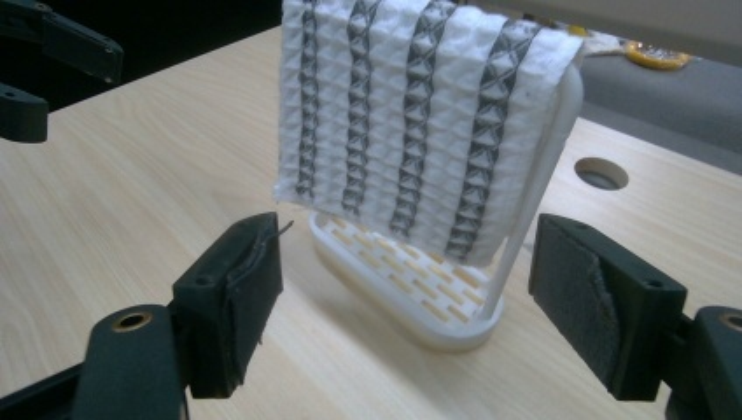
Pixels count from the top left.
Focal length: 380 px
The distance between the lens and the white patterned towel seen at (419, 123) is 6.8in.
